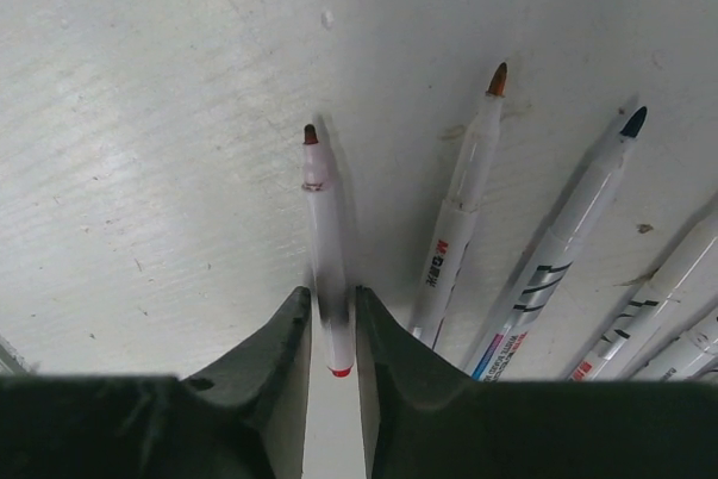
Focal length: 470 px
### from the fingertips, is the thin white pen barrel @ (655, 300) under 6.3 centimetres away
No

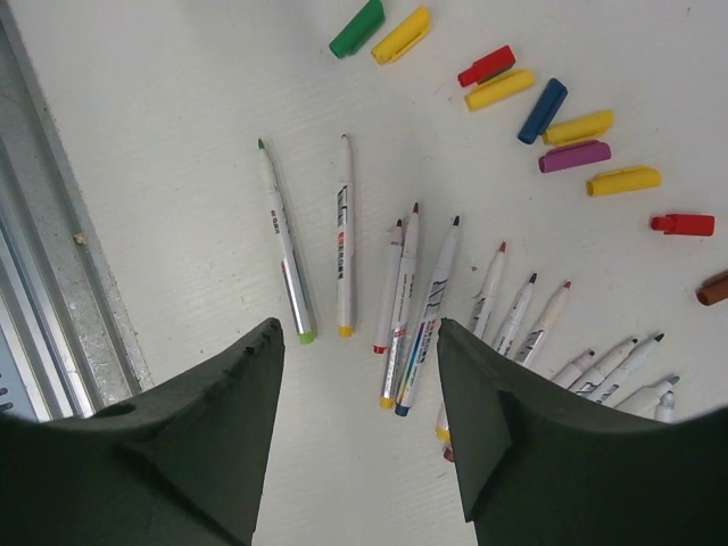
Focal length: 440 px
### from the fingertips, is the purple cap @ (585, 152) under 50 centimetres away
Yes

